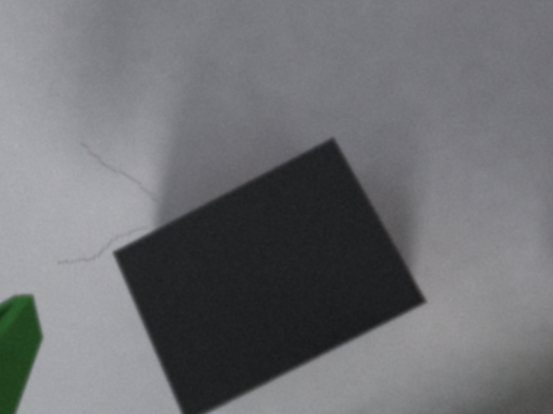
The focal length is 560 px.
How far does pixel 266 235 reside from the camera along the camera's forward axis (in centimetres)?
10.9

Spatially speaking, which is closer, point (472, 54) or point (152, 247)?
point (152, 247)

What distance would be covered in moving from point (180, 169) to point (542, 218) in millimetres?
86

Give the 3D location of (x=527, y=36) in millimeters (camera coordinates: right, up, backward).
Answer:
(61, 41, -138)

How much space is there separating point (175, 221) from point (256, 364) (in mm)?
32

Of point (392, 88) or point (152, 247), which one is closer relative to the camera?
point (152, 247)

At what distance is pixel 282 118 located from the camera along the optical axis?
0.461 ft

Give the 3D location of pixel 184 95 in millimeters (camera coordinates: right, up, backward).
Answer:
(-24, 29, -144)

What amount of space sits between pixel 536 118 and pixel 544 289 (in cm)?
4.0

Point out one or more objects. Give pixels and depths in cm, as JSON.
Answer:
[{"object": "block", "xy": [265, 279], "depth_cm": 10.8}]

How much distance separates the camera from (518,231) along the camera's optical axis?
12.9cm

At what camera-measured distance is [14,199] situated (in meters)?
0.143

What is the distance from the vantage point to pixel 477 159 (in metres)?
0.134

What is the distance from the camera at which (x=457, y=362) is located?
0.410 ft

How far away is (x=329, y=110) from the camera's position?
140mm

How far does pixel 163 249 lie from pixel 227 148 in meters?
0.039

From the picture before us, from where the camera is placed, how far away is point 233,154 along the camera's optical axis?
5.51 inches
